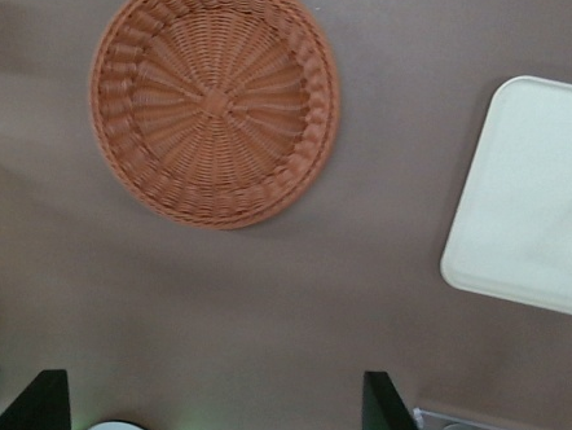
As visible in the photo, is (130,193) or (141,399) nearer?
(130,193)

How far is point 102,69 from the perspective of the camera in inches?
22.59

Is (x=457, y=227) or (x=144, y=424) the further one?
(x=144, y=424)

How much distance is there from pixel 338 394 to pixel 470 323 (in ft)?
0.672

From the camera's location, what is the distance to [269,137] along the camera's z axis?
24.31 inches

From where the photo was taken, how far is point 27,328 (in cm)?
72.1

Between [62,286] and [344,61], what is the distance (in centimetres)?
49.4

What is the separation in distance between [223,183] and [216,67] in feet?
0.461

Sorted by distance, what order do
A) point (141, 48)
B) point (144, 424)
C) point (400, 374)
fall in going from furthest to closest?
1. point (144, 424)
2. point (400, 374)
3. point (141, 48)

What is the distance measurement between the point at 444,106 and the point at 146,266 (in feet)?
1.432

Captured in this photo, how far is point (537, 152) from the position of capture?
0.612 meters

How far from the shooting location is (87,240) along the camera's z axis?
682 mm

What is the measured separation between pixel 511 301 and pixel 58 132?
630mm

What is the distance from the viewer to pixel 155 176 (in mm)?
626

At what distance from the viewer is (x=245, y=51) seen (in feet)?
1.949

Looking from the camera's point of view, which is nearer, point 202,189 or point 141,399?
point 202,189

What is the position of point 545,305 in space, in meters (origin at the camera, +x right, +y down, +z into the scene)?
(0.329, 0.115, 0.656)

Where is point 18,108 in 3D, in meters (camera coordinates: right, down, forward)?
(-0.355, -0.142, 0.644)

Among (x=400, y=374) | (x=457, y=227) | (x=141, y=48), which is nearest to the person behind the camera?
(x=141, y=48)

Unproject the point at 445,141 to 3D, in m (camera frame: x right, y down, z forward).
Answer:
(0.192, -0.088, 0.618)

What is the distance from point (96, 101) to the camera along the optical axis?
0.581m

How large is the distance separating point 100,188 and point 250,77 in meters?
0.252

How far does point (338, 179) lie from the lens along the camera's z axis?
25.09 inches
